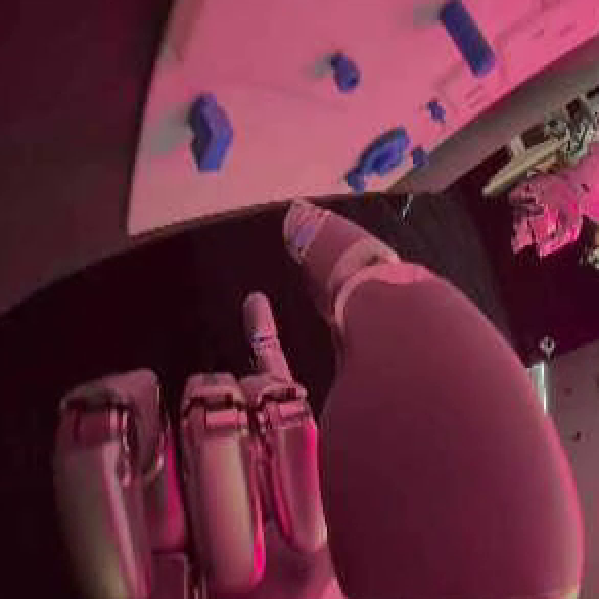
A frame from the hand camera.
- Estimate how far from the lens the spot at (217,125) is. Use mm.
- approx. 117 mm
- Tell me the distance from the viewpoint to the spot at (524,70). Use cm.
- approx. 21.7 cm
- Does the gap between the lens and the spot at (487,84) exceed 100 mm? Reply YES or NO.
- YES
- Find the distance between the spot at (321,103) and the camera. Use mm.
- approx. 175 mm
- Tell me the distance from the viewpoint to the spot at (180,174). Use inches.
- approx. 6.4 in
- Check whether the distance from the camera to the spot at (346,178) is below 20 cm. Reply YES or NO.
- NO
